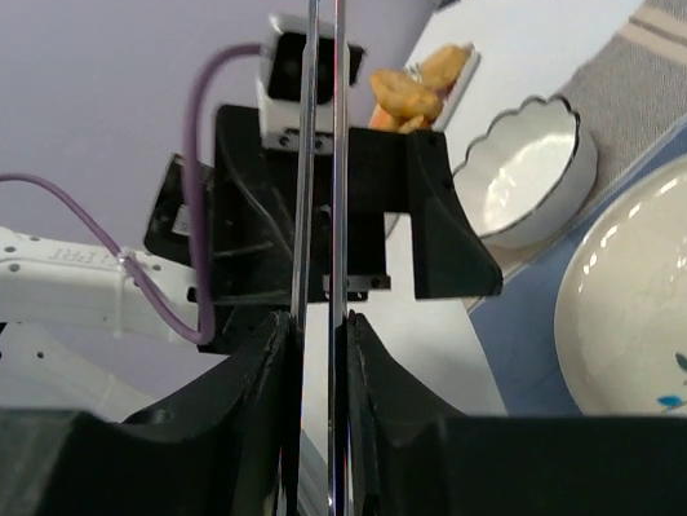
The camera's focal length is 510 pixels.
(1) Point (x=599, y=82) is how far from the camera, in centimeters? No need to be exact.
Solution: The camera is 45 centimeters from point (x=599, y=82).
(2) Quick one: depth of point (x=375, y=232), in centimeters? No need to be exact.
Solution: Roughly 30 centimeters.
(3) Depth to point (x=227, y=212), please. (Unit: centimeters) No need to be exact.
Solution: Somewhere near 25 centimeters.
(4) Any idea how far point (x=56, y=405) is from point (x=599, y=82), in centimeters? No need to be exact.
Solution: Somewhere around 56 centimeters.
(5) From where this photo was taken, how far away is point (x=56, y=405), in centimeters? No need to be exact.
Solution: Depth: 44 centimeters.
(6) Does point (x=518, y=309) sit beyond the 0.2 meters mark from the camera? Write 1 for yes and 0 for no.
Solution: 1
